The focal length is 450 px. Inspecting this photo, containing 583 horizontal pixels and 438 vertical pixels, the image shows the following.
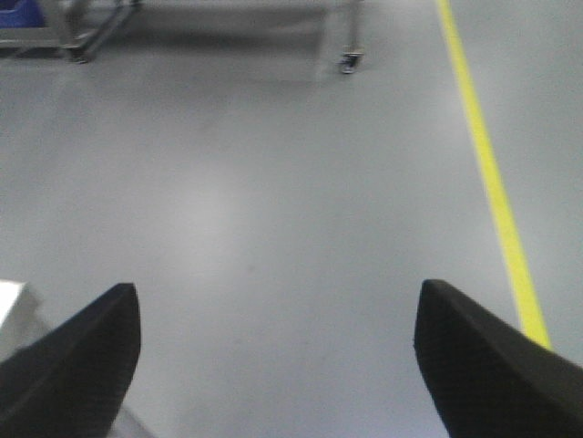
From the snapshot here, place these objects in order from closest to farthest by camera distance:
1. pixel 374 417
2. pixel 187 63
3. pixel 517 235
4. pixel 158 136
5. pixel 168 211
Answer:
pixel 374 417, pixel 517 235, pixel 168 211, pixel 158 136, pixel 187 63

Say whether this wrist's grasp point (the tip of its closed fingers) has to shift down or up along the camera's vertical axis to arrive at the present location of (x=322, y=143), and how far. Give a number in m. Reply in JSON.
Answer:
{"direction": "up", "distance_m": 0.245}

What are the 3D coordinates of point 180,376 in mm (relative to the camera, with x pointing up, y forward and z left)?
(-457, 1161, 256)

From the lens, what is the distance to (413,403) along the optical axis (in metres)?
1.072

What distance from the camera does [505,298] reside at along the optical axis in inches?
48.90

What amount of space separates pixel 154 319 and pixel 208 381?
249 mm

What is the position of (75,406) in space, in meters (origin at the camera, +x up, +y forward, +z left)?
(-0.038, 0.083, 0.038)

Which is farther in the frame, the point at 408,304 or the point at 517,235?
the point at 517,235

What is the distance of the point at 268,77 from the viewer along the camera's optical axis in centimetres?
213.9

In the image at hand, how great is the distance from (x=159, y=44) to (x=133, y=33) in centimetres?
23.5

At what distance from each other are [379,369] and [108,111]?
1.583 metres

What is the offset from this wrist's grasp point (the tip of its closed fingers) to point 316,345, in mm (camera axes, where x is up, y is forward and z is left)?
(-357, 1069, -95)

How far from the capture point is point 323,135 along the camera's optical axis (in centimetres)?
179.7

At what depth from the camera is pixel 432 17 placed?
2418mm

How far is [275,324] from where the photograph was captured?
1.241m

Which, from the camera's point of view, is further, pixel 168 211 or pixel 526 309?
pixel 168 211

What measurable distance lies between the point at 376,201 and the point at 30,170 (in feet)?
4.396

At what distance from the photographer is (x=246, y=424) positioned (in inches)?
42.04

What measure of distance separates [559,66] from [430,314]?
2.321 meters

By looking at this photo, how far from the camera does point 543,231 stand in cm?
139.1

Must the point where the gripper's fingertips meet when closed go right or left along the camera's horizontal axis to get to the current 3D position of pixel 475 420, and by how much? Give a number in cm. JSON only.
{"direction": "right", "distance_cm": 4.0}

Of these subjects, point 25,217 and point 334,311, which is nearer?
point 334,311

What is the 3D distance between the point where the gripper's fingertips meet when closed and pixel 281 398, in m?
1.085

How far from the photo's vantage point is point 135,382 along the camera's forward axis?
1156 mm

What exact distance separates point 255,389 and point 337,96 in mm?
1299

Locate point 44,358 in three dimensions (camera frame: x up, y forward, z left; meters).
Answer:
(-0.028, 0.081, 0.042)

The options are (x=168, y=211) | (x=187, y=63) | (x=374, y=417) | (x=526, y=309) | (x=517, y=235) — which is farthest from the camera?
(x=187, y=63)
